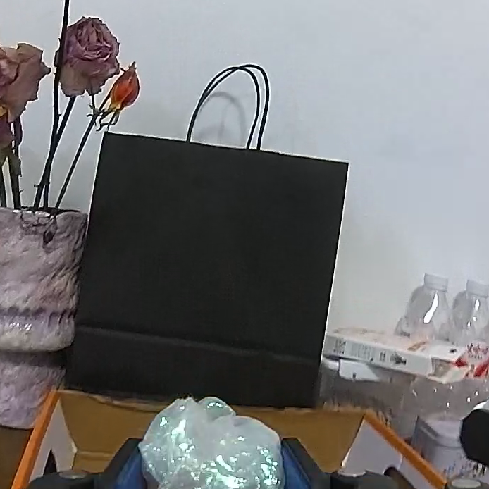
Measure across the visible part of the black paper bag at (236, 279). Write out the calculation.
Real size ≈ 25.0 cm
Edge pixels: (83, 257), (330, 293)
Size in pixels = √((330 - 83)² + (293 - 257)²) = 250 px
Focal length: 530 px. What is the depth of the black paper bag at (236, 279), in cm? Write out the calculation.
Depth = focal length · real size / size in pixels = 530 · 25.0 / 250 = 53.0 cm
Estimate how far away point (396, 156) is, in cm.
60.3
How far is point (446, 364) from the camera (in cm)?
48.7
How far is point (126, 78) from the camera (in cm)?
38.2
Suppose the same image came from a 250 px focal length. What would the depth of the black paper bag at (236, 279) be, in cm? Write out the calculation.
Depth = focal length · real size / size in pixels = 250 · 25.0 / 250 = 25.0 cm
